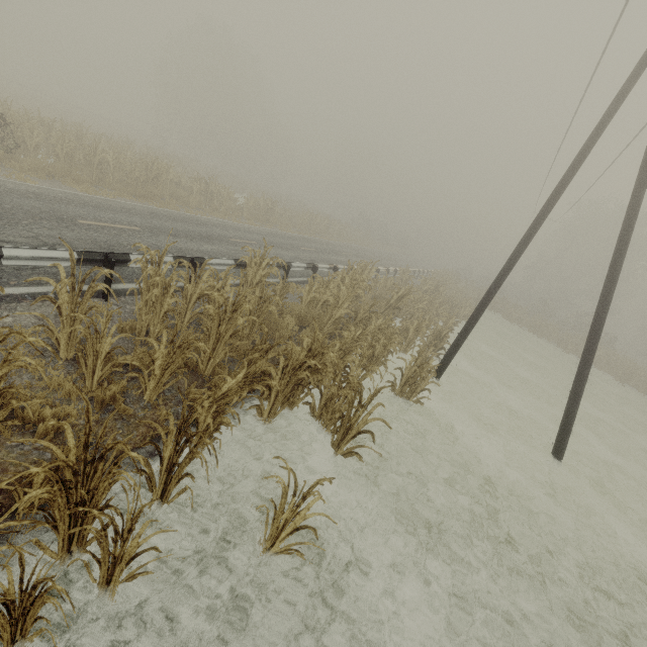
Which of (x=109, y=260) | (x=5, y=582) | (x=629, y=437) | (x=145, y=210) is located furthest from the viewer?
(x=629, y=437)

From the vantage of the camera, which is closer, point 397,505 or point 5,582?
point 5,582

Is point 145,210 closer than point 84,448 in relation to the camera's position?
No

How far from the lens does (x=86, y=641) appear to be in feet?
9.12

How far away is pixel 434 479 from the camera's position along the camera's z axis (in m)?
6.61

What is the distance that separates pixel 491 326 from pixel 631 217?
22.8 m

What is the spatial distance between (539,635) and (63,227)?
12.4m

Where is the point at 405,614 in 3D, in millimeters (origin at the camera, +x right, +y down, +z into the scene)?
(1037, 3657, 4070)

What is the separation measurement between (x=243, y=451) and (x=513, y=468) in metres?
7.12

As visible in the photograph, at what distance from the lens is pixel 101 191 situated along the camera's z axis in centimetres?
1320

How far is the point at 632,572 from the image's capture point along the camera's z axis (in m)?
6.59

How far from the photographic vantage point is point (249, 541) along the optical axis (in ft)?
13.3

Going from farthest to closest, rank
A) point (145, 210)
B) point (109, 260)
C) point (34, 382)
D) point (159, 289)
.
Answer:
point (145, 210), point (109, 260), point (159, 289), point (34, 382)

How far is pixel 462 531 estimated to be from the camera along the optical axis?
5.69 meters

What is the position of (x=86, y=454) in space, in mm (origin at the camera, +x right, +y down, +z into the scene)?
(-1942, 1073, 2650)

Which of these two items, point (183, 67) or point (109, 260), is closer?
point (109, 260)

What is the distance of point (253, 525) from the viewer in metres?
4.26

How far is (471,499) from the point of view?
6.54 m

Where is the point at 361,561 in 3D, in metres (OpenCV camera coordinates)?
(0.52, 3.27, 4.44)

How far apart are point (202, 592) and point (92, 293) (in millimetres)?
3956
